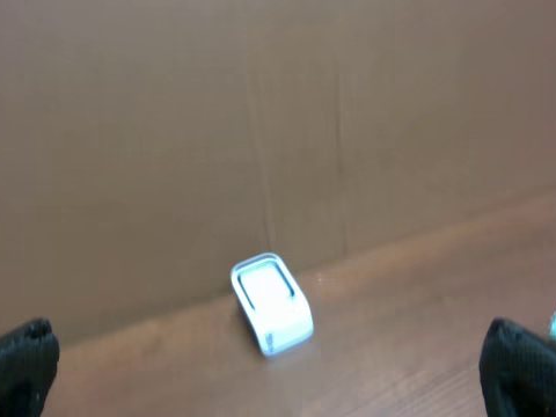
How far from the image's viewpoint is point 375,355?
1.799ft

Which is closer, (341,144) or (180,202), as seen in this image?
(180,202)

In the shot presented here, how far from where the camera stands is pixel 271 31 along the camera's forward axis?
20.26 inches

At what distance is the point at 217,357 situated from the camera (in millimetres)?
576

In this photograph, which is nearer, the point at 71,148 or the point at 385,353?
the point at 71,148

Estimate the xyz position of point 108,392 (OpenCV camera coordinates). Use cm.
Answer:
(-25.4, 27.5, 54.1)

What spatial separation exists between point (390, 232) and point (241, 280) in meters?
0.331

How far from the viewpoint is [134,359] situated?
588mm

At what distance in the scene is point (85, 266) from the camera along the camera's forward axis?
0.596 m

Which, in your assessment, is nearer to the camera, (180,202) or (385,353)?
(385,353)

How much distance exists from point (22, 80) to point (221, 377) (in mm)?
484

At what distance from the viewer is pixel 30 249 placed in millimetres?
556

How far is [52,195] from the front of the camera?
527 millimetres

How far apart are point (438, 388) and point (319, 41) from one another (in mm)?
494

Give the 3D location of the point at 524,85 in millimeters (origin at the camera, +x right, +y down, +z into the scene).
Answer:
(432, -218, 695)

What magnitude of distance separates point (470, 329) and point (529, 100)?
43.8cm

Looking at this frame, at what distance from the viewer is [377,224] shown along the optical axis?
736 mm

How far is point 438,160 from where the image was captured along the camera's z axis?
2.337 ft

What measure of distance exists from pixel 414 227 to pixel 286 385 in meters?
0.414

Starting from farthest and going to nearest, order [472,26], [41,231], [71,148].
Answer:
[472,26]
[41,231]
[71,148]

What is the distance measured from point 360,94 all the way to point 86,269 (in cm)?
52.7

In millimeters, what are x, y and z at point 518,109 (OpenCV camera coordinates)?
(436, -180, 717)

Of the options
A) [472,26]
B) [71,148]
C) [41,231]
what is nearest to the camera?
[71,148]
